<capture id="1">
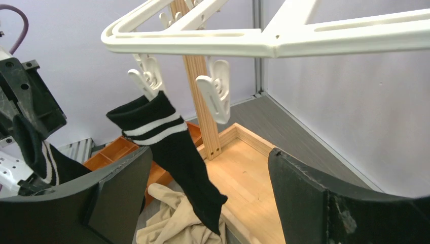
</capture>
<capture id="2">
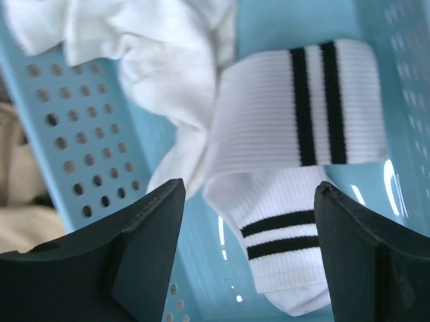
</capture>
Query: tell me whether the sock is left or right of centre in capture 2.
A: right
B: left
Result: A
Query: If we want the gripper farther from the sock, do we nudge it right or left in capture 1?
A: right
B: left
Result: A
